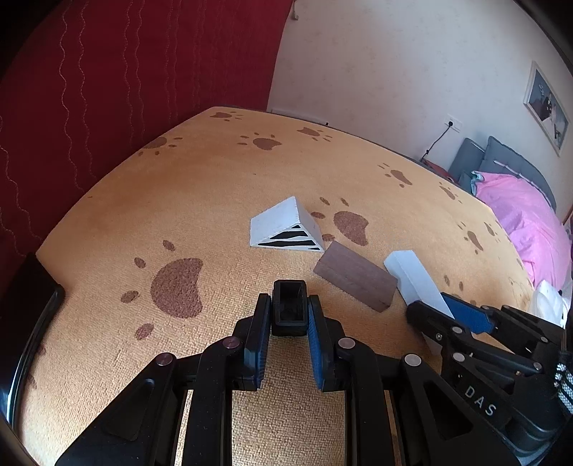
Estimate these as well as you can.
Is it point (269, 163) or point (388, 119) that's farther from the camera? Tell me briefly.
Point (388, 119) is further away.

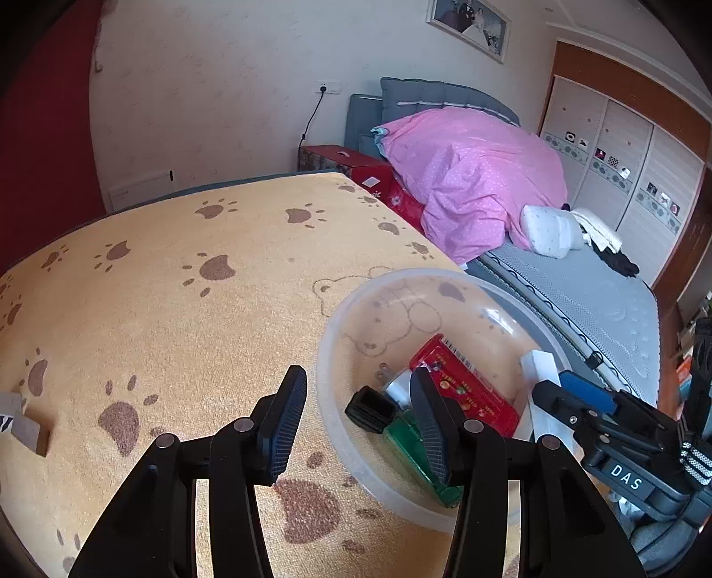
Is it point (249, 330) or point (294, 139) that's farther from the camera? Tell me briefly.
Point (294, 139) is further away.

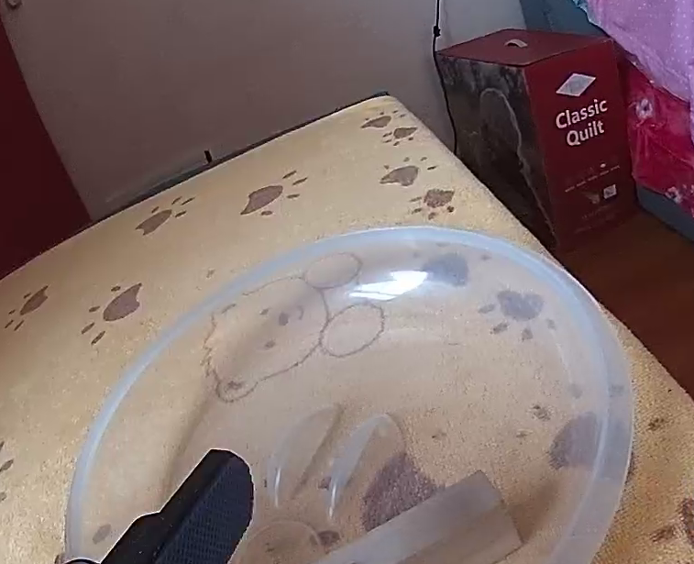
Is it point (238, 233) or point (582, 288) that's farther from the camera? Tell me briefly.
Point (238, 233) is further away.

